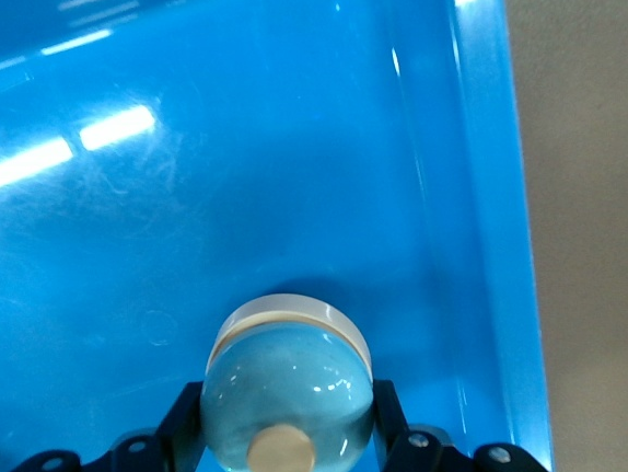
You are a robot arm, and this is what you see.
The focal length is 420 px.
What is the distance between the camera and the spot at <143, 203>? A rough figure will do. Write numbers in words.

Sixteen centimetres.

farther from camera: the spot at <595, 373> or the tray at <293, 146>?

The spot at <595, 373>.

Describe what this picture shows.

A glossy, rounded light-blue object with a cream rim and a cream round spot is held between black gripper fingers over a blue plastic tray on a brownish-gray surface.

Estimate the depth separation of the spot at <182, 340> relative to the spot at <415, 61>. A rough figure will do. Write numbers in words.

Four centimetres.

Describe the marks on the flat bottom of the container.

It has faint, fine scratches and scuffs, along with bright reflections of lights.

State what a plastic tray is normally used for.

Holding or carrying items

